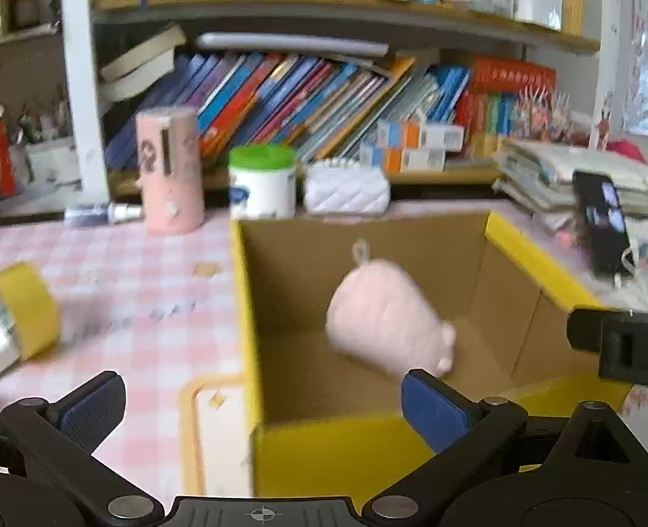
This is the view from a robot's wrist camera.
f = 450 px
In the comparison between the spot at pixel column 207, row 351 and the spot at pixel column 331, row 128, the closer to the camera is the spot at pixel column 207, row 351.
Of the spot at pixel column 198, row 386 and the spot at pixel column 630, row 168, the shallower in depth is the spot at pixel column 198, row 386.
Between the spot at pixel column 588, row 514 and the spot at pixel column 333, row 373, the one more in the foreground is the spot at pixel column 588, row 514.
The depth of the spot at pixel column 20, row 276 is 31.8 centimeters.
